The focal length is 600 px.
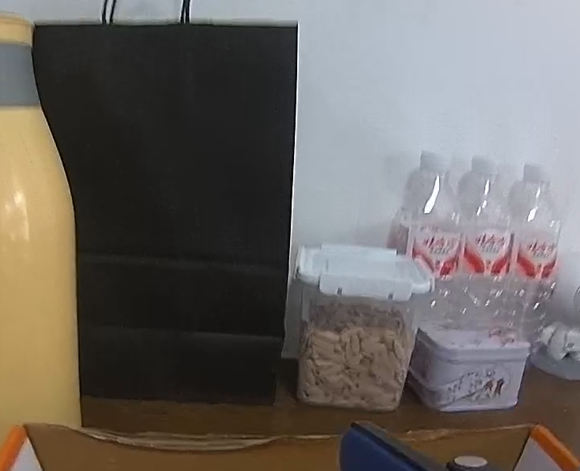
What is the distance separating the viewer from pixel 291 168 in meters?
0.48

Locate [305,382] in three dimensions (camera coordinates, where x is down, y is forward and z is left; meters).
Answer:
(0.129, 0.521, -0.016)

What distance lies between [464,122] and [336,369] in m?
0.30

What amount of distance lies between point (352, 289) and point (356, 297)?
1.2cm

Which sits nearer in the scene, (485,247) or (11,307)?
(11,307)

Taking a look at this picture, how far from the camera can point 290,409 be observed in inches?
20.28

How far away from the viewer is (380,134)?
0.61 m

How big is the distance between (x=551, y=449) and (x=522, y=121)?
0.41 m

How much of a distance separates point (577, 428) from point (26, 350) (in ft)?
1.62

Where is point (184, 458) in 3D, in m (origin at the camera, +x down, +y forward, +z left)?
(0.127, 0.321, 0.057)

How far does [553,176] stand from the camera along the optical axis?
654 mm

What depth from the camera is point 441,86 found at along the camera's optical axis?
0.61 meters

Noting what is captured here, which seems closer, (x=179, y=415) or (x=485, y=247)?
(x=179, y=415)

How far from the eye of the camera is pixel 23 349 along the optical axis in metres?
0.36

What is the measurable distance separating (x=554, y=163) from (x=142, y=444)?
1.829 ft

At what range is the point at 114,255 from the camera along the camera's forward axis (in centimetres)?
48.9

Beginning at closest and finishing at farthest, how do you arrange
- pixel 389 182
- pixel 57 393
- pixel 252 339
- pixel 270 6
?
1. pixel 57 393
2. pixel 252 339
3. pixel 270 6
4. pixel 389 182

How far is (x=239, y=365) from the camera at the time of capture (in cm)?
51.1

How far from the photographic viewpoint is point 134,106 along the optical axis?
1.553ft

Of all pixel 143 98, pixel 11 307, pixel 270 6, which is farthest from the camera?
pixel 270 6

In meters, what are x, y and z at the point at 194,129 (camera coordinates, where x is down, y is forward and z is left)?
(-0.087, 0.478, 0.076)

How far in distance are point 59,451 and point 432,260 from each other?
40.8 cm
